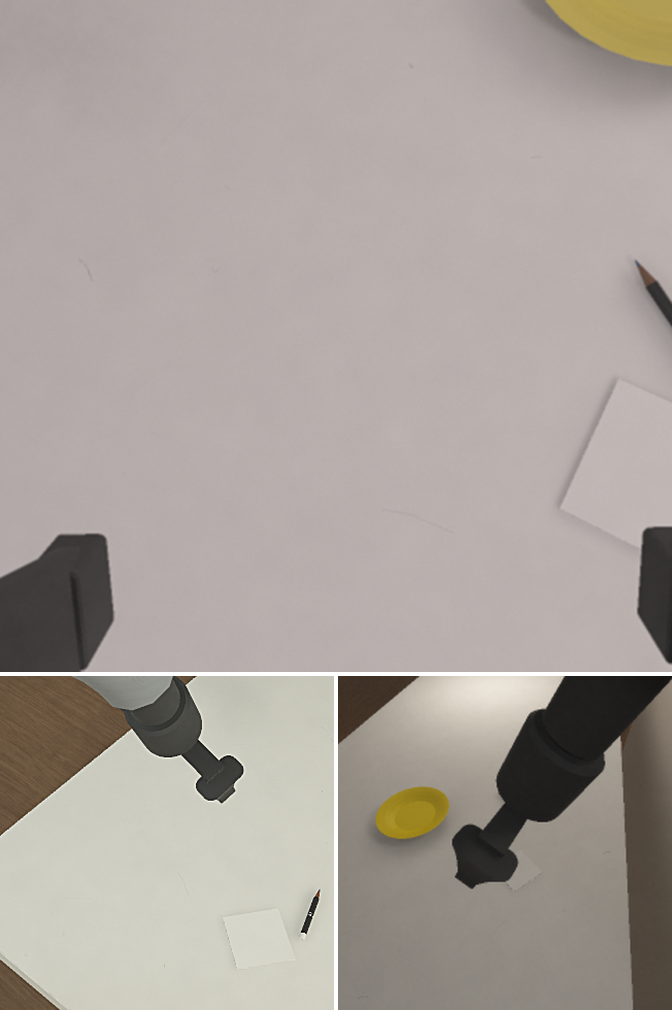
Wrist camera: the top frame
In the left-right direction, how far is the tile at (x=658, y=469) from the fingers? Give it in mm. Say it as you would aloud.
Right one hundred fifty-two millimetres
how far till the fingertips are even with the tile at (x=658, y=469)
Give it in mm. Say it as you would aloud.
Two hundred thirty-seven millimetres
